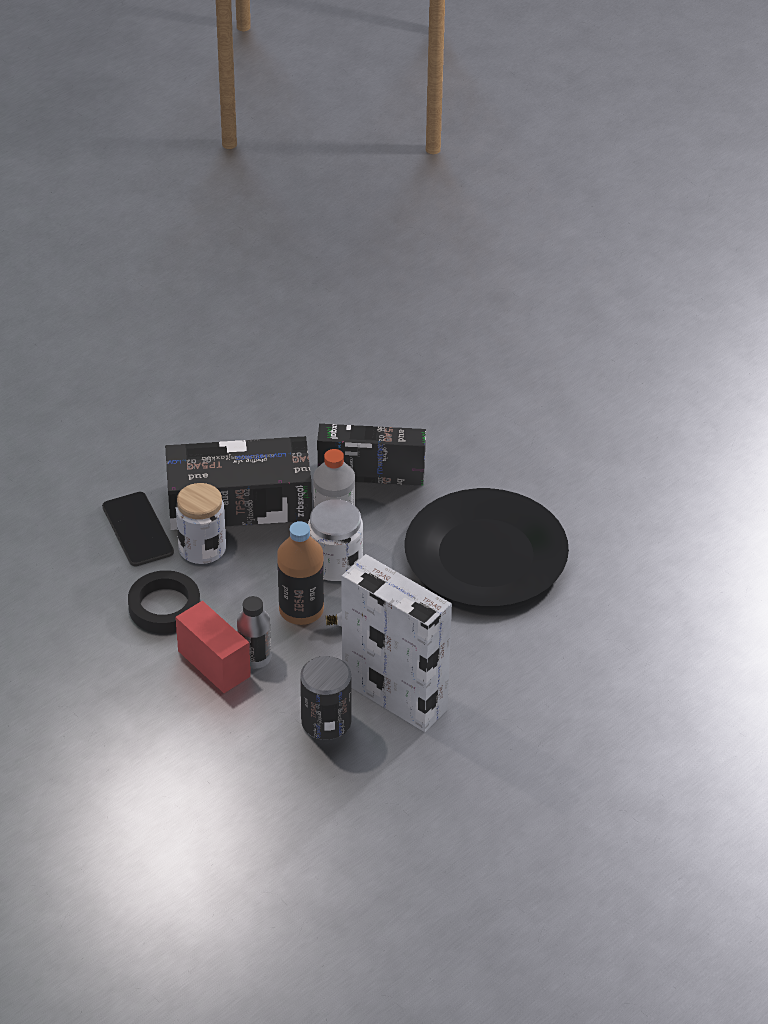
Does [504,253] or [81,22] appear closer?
[504,253]

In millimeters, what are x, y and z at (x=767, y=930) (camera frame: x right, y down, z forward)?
(529, 577, 3525)

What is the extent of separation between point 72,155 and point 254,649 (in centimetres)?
131.9

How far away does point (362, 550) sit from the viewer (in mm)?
3977

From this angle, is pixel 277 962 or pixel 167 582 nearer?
pixel 277 962

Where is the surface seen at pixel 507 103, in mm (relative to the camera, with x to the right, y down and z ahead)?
(235, -778, 4867)

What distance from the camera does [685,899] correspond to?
3.561 metres

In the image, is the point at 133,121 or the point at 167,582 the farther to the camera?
the point at 133,121

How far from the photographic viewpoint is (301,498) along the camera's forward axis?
4.038 metres

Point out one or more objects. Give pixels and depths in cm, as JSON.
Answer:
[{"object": "phone", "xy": [137, 529], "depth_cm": 404.8}]

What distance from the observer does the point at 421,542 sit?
158.54 inches

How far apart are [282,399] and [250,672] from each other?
2.018 ft

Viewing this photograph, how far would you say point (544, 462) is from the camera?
4175mm

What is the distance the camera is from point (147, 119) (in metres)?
4.821

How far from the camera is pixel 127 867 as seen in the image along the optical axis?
141.40 inches

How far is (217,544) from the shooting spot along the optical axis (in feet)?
13.071

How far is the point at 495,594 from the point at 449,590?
71 millimetres

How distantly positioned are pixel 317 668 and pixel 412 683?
140 millimetres
